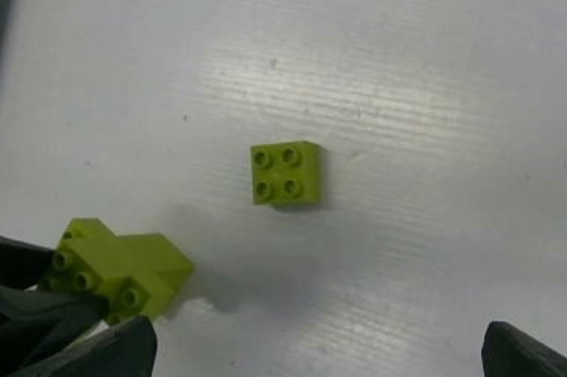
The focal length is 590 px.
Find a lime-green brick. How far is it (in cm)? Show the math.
Pixel: (283, 167)
Endpoints: (253, 172), (318, 172)
Span in pixels = 318 - 253 = 65 px
True span: about 3.4 cm
Distance = focal length * true span / span in pixels = 590 * 3.4 / 65 = 30.9 cm
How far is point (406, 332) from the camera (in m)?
0.31
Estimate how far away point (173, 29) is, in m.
0.34
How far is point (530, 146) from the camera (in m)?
0.28
